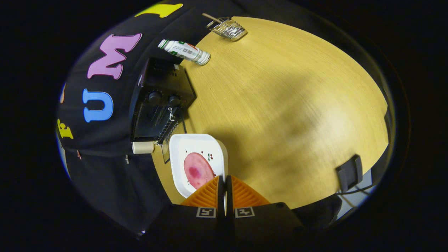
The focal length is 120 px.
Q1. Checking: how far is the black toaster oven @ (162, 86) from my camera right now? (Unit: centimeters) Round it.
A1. 27 cm.

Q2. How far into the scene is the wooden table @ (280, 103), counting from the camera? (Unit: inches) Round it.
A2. 8 in.

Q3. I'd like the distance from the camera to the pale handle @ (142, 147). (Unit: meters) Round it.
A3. 0.64 m.

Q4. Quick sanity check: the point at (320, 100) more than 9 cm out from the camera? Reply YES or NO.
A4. YES.

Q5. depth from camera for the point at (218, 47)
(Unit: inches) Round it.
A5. 13 in.

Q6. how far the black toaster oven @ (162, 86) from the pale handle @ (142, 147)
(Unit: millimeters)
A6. 602 mm.

